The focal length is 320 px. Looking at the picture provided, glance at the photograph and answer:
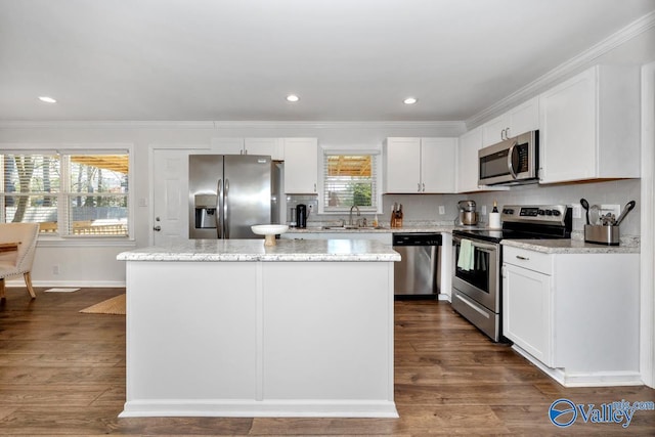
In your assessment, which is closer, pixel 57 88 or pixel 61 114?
pixel 57 88

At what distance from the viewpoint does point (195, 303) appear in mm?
1772

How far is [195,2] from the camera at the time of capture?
1.89 meters

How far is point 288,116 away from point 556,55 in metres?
2.81

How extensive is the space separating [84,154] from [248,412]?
180 inches

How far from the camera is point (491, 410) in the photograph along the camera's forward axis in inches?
71.4

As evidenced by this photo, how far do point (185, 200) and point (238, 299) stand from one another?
3.22 m

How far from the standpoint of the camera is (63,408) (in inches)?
71.9

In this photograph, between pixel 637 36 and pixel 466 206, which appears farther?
pixel 466 206

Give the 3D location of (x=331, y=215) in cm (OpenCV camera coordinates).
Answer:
(5, -4, 458)

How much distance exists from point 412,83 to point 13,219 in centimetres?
566

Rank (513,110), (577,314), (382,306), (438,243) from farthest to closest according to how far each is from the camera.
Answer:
1. (438,243)
2. (513,110)
3. (577,314)
4. (382,306)

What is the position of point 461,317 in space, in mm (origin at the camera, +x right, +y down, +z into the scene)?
(1396, 1038, 3369)

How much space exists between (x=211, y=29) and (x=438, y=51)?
1665 millimetres

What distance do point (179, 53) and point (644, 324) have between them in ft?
12.3

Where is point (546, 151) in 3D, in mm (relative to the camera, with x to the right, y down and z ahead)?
(1737, -529, 2562)

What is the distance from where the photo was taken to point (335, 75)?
2.89 meters

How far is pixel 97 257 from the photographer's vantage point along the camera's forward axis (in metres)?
4.54

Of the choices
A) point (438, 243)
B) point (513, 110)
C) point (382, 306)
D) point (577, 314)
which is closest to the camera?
point (382, 306)

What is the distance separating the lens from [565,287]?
208 cm

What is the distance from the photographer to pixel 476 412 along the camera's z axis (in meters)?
1.80

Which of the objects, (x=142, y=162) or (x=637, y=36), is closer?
(x=637, y=36)

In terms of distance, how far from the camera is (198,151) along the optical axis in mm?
4523
